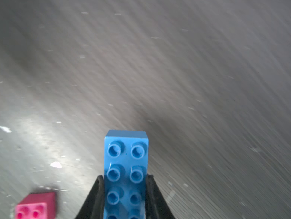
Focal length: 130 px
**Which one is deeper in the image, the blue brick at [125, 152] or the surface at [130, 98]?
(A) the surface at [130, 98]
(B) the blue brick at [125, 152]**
A

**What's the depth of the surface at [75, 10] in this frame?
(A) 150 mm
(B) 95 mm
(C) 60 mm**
A

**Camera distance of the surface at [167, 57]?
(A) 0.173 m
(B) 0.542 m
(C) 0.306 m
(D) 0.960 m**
A

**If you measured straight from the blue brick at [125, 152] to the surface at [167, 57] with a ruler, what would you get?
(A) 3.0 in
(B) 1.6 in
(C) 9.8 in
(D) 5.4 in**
D

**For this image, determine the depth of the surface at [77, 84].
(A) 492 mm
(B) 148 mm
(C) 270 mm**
B

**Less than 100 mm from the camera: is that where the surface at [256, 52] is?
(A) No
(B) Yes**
A

